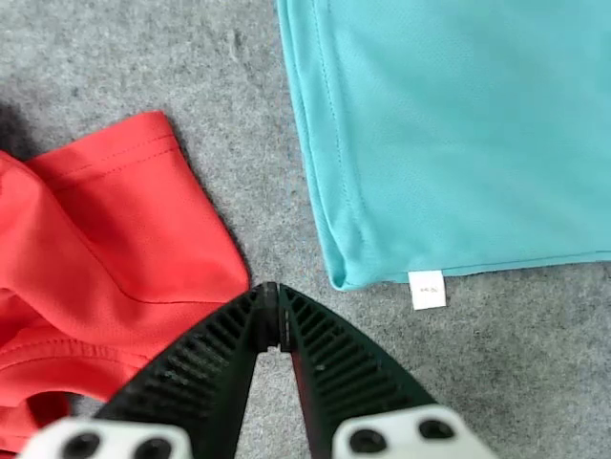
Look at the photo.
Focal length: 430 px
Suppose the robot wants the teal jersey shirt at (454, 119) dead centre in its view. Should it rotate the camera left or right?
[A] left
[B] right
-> B
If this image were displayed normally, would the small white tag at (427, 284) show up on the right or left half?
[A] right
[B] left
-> A
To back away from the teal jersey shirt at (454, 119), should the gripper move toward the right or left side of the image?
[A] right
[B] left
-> B
